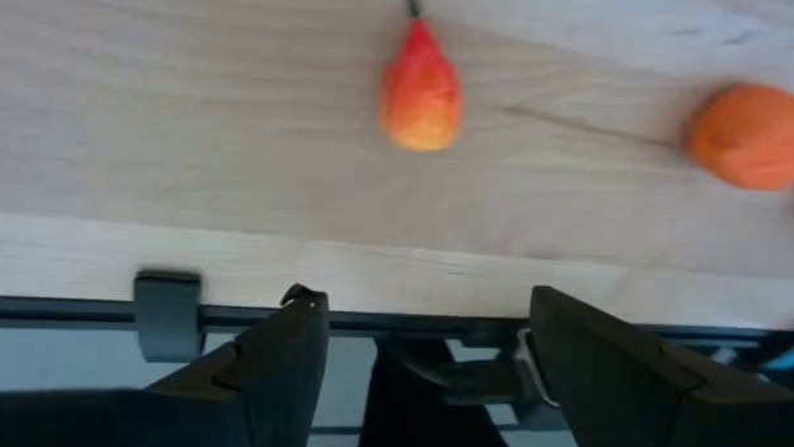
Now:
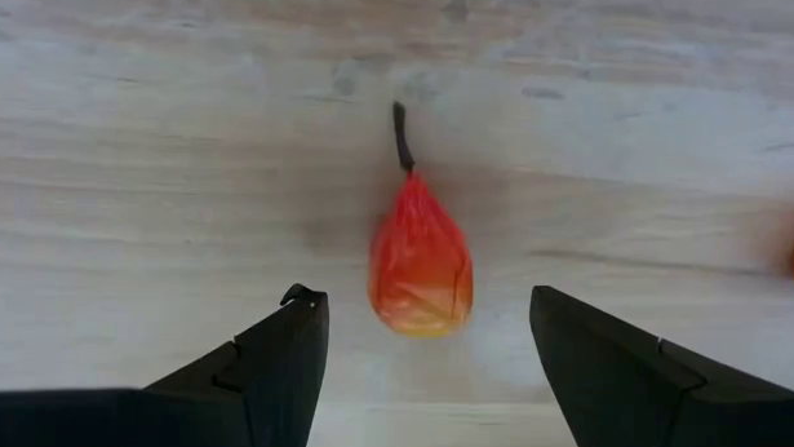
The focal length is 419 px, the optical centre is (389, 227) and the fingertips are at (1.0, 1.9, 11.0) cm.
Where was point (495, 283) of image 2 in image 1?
[472, 134]
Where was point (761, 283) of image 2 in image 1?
[666, 153]
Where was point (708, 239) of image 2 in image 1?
[631, 109]
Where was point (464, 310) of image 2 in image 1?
[453, 134]
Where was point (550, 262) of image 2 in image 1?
[515, 119]
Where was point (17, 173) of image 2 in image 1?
out of view
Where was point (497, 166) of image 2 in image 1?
[481, 25]
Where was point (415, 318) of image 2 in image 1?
[416, 133]
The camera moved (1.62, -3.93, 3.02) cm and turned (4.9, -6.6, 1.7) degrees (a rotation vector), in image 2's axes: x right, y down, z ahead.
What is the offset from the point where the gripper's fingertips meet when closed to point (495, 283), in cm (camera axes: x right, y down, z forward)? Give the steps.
In image 1: (472, 134)
Lens distortion: small
Without the rotation = (472, 134) rotated by (-4.9, 6.6, -1.7) degrees = (520, 166)
Disparity in y = 166 - 283 = -117 px
Pixels from centre = 166 - 227 = -61 px
Depth = (focal length × move down - pixels from centre × move ahead) / disparity = (419 × (-3.93) - (-61) × 3.02) / (-117) = (-1646.67 - (-184.22)) / (-117) = -1462.45 / (-117) = 12.5 cm
Right of the camera = (x - centre x) × depth / focal length = (495 - 389) × 12.5 / 419 = 3.2 cm
Down from the camera = (y - centre y) × depth / focal length = (283 - 227) × 12.5 / 419 = 1.7 cm
Offset = (right, down, depth) - fingertips = (3.2, 1.7, 12.5) - (1.0, 1.9, 11.0) = (2.2, -0.2, 1.5) cm
Between the fingers? no
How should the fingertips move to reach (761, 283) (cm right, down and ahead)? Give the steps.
In image 1: (666, 153)
Lens distortion: small
Without the rotation = (666, 153) rotated by (-4.9, 6.6, -1.7) degrees = (735, 175)
Disparity in y = 175 - 283 = -108 px
Pixels from centre = 175 - 227 = -52 px
Depth = (focal length × move down - pixels from centre × move ahead) / disparity = (419 × (-3.93) - (-52) × 3.02) / (-108) = (-1646.67 - (-157.04)) / (-108) = -1489.63 / (-108) = 13.8 cm
Right of the camera ≈ 12.4 cm
Down from the camera ≈ 1.9 cm
Offset = (right, down, depth) - fingertips = (12.4, 1.9, 13.8) - (1.0, 1.9, 11.0) = (11.4, 0.0, 2.8) cm
Between the fingers? no
